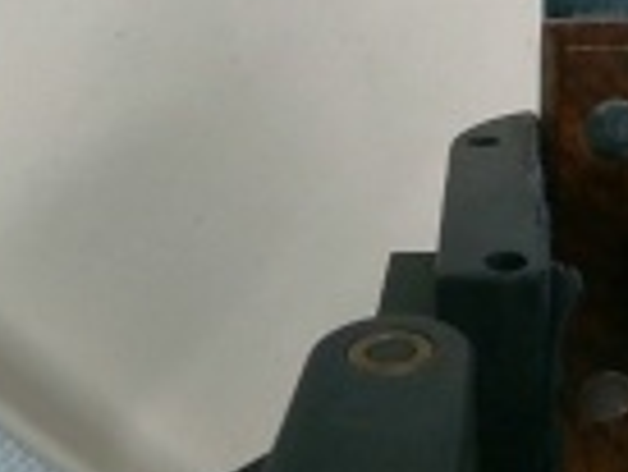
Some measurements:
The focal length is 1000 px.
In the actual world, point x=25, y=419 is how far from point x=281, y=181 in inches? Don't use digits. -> two inches
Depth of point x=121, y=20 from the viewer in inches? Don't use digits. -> six inches
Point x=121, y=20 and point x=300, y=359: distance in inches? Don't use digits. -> two inches
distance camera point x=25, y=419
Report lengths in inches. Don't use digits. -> six inches
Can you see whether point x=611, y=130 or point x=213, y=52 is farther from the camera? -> point x=213, y=52
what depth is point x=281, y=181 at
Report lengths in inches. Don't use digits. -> six inches
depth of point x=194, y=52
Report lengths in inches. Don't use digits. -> six inches
